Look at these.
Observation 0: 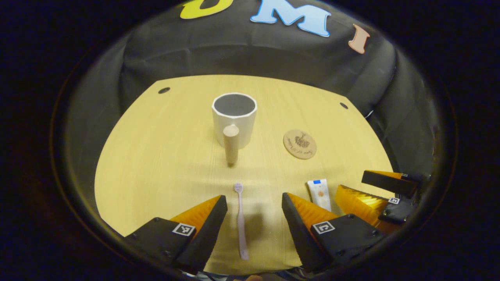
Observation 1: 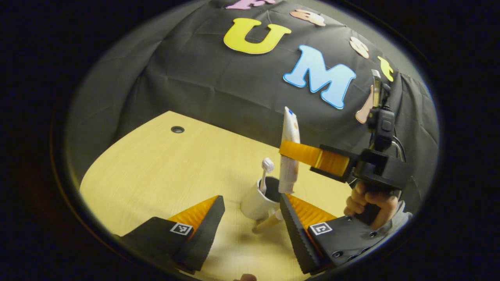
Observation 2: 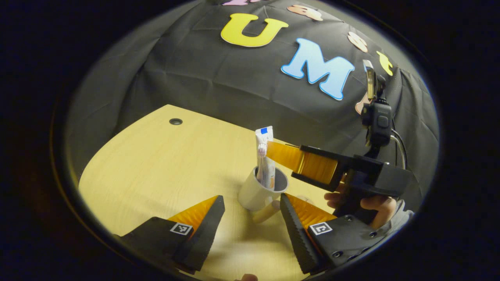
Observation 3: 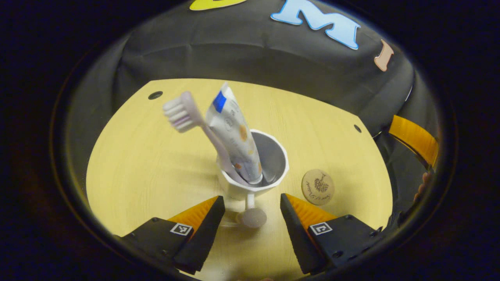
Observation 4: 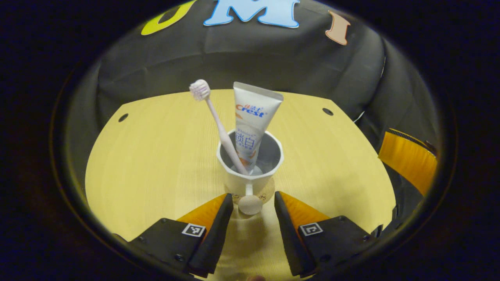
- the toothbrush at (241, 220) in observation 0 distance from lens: 19 cm
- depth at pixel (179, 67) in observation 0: 46 cm
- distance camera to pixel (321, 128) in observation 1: 61 cm
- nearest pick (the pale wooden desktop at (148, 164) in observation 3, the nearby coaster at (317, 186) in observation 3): The pale wooden desktop
